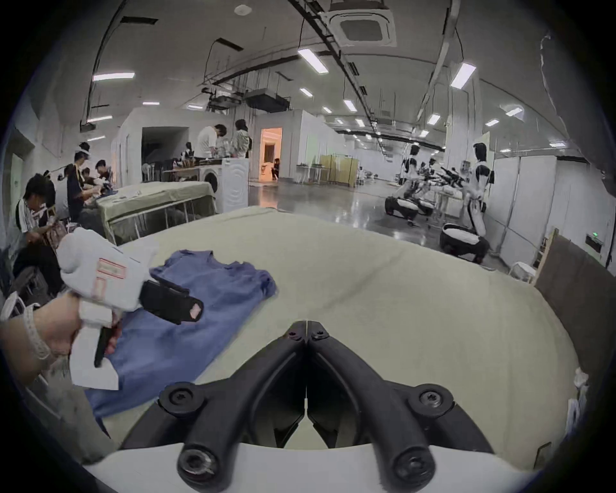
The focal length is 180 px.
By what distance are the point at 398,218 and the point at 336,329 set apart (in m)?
3.623

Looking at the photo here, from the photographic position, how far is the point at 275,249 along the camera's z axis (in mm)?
647

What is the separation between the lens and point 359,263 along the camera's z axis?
609 millimetres

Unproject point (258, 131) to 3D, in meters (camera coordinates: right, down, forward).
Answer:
(-2.205, -5.128, 6.869)

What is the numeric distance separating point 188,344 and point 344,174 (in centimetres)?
783.6

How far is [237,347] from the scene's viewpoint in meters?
0.276

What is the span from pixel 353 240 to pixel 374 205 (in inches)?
160.82

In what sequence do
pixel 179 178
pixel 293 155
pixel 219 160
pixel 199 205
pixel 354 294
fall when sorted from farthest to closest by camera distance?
pixel 293 155 → pixel 179 178 → pixel 219 160 → pixel 199 205 → pixel 354 294

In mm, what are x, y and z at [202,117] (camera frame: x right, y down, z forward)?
(-4296, -5293, 5388)

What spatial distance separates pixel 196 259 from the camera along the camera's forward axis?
50.9 centimetres

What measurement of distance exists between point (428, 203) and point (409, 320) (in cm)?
473.9

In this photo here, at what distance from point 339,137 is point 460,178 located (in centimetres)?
697.5

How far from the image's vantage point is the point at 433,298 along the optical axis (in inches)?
17.36

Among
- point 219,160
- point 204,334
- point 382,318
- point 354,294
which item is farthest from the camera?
point 219,160

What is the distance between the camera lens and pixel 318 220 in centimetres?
102.4

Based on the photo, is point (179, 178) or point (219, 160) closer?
point (219, 160)

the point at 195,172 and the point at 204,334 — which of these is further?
the point at 195,172

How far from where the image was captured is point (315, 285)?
1.551 ft

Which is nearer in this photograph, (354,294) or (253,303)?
(253,303)

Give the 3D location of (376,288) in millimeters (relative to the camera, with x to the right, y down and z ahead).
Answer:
(193, 117, 481)

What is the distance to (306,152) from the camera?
22.371ft

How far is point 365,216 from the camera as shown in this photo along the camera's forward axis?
329.4cm

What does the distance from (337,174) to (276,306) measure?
7734mm
